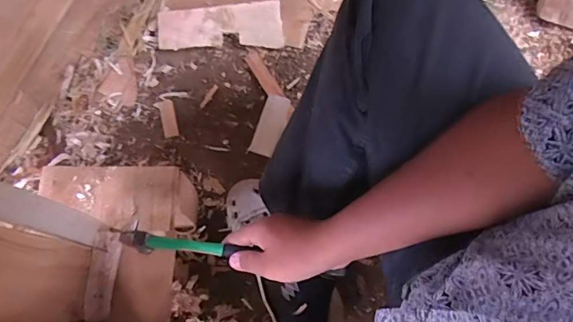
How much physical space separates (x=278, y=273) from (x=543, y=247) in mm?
248

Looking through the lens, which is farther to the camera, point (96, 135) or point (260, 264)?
point (96, 135)

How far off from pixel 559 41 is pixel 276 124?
541mm

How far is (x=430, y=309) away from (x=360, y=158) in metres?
0.194

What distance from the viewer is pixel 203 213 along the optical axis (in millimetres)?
760

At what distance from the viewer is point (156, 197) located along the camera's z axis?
0.636 m

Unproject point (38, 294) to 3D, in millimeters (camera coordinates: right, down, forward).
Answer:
(-266, 143, 487)

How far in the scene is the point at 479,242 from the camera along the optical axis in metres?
0.364

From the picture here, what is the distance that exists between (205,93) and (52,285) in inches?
17.58

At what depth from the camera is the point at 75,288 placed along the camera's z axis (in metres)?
0.540

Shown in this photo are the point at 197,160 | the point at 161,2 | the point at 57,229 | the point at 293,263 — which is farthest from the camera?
the point at 161,2

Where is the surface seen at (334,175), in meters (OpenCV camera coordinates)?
(0.055, 0.016, 0.513)

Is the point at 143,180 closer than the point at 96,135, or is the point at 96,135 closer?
the point at 143,180

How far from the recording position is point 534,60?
83.0 cm

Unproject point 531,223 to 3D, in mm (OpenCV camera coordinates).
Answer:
(181, 46, 336)

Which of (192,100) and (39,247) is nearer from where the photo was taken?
(39,247)

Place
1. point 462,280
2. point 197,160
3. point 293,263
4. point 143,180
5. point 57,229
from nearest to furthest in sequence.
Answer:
1. point 462,280
2. point 293,263
3. point 57,229
4. point 143,180
5. point 197,160

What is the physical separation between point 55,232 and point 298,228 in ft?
0.932

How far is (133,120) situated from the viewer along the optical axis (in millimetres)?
849

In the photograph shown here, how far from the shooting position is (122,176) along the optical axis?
2.138ft

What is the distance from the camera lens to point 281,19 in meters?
0.844

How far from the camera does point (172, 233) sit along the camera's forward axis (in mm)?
603

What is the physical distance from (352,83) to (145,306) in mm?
373
